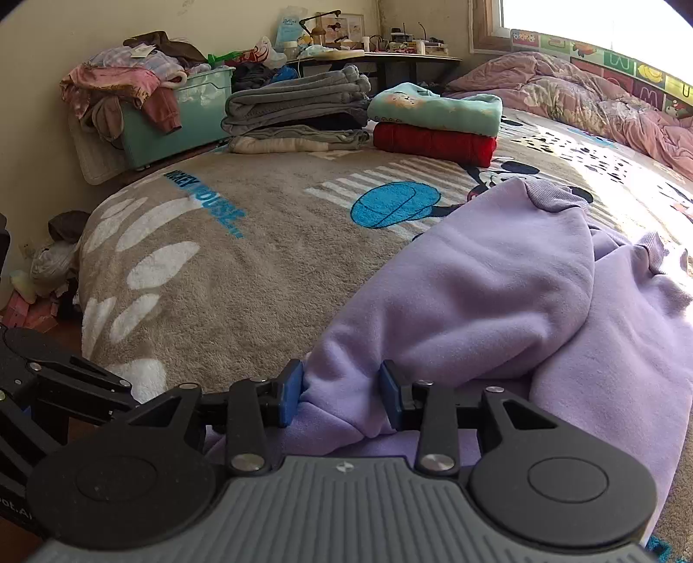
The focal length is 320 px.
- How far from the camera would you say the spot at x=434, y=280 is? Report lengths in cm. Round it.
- 18cm.
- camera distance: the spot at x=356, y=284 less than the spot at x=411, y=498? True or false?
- False.
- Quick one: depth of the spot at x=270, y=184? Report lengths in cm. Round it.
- 39cm.
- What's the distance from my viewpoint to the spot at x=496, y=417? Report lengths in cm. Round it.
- 7cm.
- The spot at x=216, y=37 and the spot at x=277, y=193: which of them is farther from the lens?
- The spot at x=216, y=37.
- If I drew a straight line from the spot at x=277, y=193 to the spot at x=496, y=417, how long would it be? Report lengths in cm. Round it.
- 35cm.
